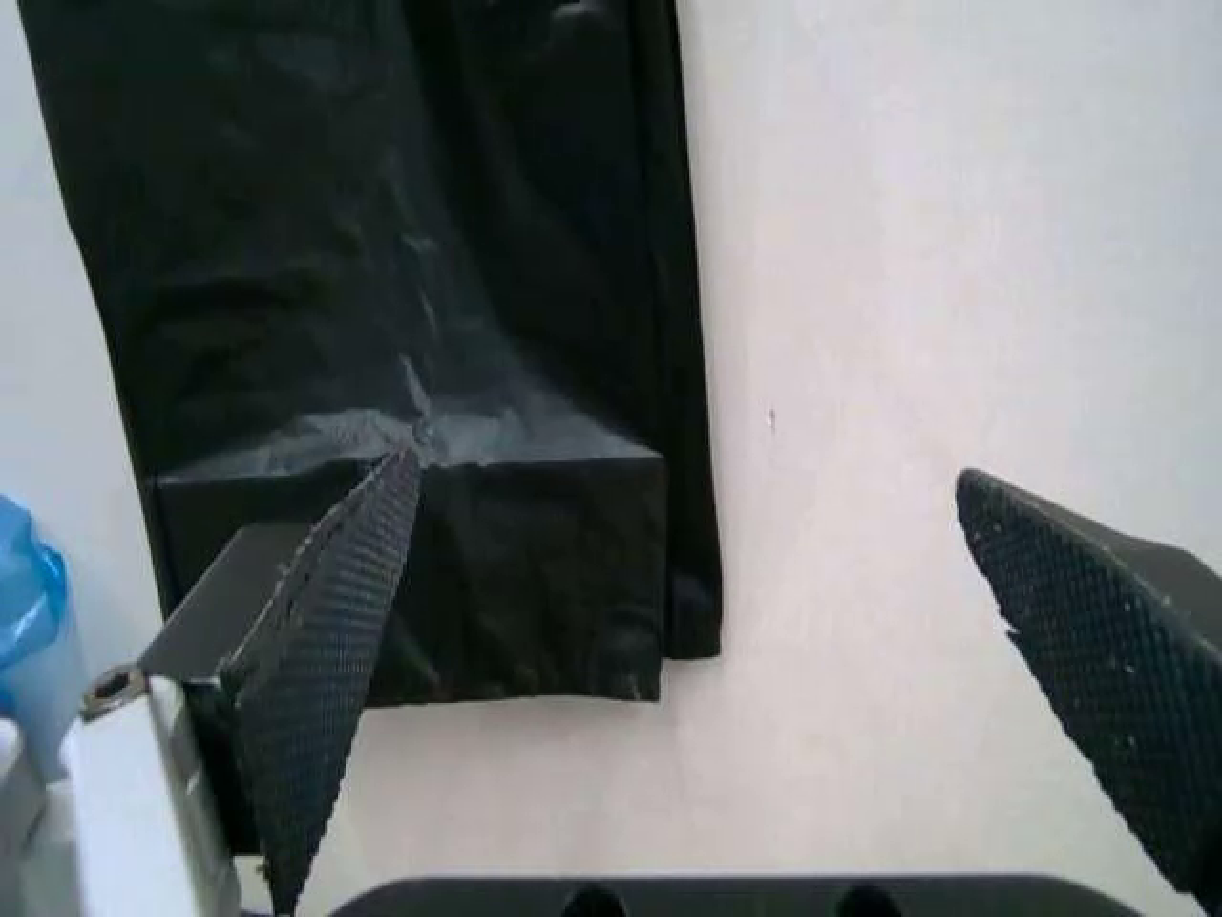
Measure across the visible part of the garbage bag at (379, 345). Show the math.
Actual span ≈ 33.6 cm
Edge pixels: (112, 367), (697, 321)
Apparent span = √((697 - 112)² + (367 - 321)²) = 587 px
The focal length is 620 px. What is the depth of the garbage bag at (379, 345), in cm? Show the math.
Distance from the camera = focal length · actual span / apparent span = 620 · 33.6 / 587 = 35.5 cm
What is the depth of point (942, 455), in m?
0.370
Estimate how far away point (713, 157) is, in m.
0.355
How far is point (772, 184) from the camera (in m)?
0.352
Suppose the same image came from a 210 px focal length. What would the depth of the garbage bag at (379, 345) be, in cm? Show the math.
Distance from the camera = focal length · actual span / apparent span = 210 · 33.6 / 587 = 12.0 cm
